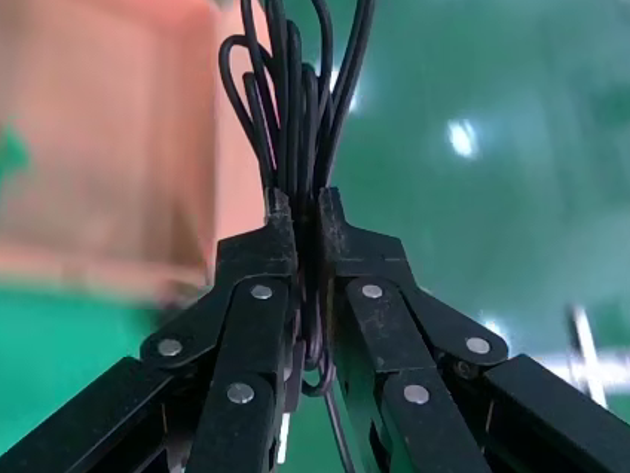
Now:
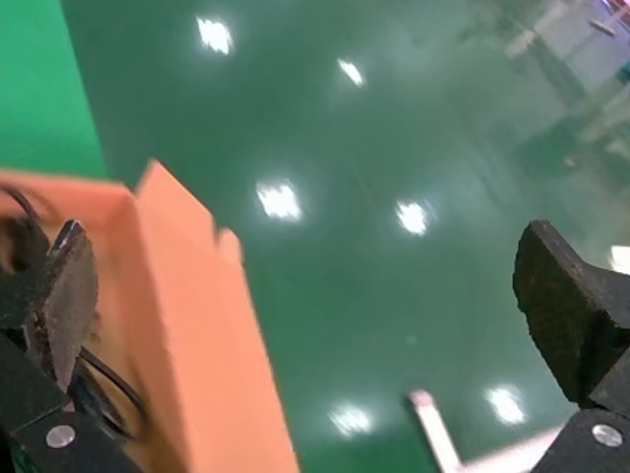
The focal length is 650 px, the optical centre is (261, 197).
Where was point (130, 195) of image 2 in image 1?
[211, 5]
